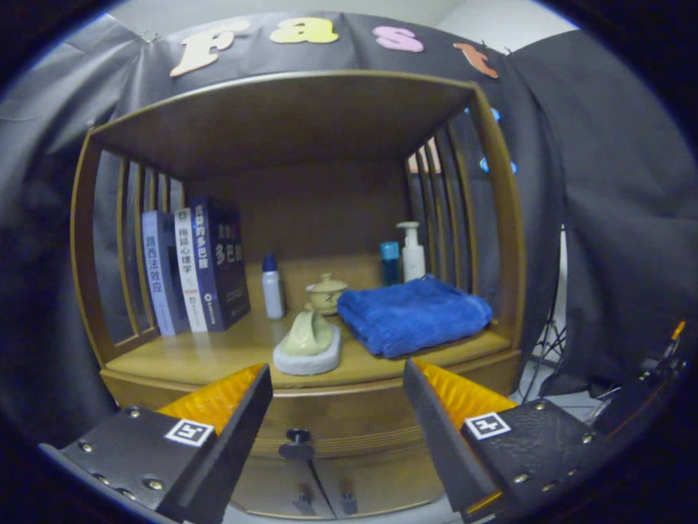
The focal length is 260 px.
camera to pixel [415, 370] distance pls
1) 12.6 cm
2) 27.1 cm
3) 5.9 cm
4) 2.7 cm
1)

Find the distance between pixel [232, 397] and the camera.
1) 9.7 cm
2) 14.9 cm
1)

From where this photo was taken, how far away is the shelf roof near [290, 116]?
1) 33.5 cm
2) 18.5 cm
1)

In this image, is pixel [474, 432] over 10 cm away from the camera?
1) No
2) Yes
1)

